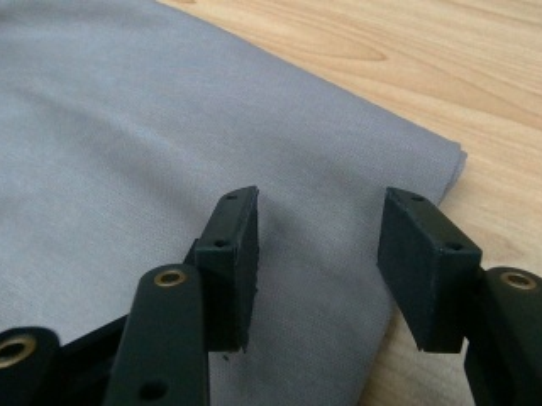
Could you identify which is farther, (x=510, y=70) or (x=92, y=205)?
(x=510, y=70)

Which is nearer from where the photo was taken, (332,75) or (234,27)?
(332,75)

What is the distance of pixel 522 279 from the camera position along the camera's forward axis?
6.7 cm

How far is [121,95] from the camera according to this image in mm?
147

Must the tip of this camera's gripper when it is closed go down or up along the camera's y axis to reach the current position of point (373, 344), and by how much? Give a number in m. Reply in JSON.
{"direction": "down", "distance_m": 0.027}

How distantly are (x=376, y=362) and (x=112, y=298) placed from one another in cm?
6.8

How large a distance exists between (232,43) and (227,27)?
20 mm

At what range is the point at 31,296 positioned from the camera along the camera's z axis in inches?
3.80

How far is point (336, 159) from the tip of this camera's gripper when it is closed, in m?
0.021

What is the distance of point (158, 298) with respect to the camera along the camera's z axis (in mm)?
63

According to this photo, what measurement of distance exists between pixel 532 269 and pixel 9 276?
14.7cm

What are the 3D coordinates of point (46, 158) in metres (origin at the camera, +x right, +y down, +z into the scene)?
(-0.076, -0.015, 0.128)

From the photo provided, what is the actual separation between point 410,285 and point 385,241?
0.016 m

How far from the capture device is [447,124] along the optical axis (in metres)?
0.134

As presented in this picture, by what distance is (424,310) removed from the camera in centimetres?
7.1

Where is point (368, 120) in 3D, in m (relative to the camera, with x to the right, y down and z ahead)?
(0.032, -0.027, 0.120)

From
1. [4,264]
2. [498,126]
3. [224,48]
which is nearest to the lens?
[4,264]

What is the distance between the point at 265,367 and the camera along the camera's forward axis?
8.4 centimetres

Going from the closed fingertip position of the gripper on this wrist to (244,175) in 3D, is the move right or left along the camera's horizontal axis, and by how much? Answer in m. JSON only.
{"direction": "left", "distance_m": 0.021}

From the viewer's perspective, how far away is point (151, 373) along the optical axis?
49mm

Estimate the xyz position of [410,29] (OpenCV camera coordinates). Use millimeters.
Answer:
(62, -77, 161)

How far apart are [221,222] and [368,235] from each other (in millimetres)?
41

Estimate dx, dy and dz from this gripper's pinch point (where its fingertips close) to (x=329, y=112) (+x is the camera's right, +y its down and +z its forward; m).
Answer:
(0.007, -0.038, 0.014)

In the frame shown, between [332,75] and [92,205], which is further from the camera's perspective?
[332,75]

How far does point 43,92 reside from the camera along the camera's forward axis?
15.1 cm

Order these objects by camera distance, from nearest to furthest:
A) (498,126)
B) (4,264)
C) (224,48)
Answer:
(4,264) < (498,126) < (224,48)

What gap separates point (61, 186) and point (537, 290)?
0.419ft
